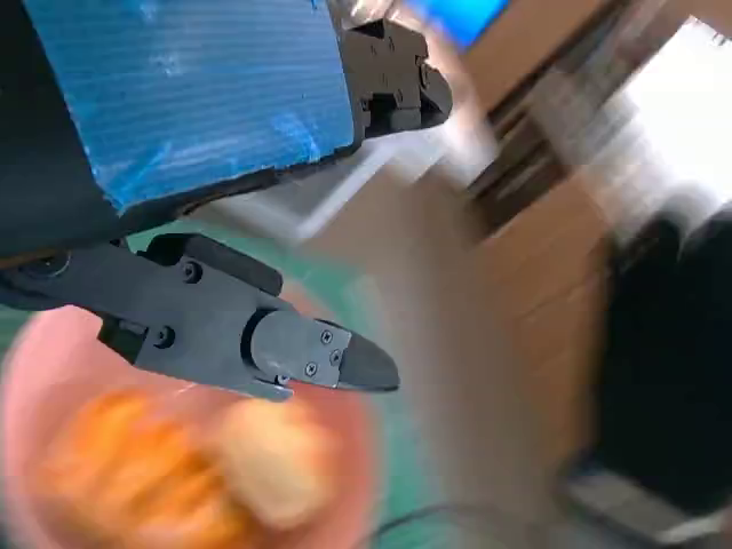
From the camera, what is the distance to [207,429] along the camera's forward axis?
0.915 feet

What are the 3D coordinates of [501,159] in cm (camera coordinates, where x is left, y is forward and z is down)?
(-95.7, 312.9, -82.5)

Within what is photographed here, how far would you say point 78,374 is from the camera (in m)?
0.22

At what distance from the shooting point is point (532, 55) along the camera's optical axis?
9.703 ft

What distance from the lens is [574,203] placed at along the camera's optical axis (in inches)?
99.47

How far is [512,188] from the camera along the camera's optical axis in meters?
2.93

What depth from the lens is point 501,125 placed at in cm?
319.1

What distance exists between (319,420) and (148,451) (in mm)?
115

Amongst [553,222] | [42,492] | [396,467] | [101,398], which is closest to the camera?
[42,492]

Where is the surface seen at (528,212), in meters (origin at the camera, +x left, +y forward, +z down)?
(-0.999, 2.723, -0.397)

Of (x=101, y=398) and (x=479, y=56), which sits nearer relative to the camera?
(x=101, y=398)

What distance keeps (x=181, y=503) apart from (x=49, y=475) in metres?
0.07

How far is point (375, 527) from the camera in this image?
0.37 metres

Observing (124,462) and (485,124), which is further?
(485,124)

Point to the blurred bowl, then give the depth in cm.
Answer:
[45,367], 18.7 cm

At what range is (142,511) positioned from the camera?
7.99 inches

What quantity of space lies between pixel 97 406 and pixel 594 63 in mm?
3473

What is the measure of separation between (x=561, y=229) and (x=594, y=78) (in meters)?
1.22
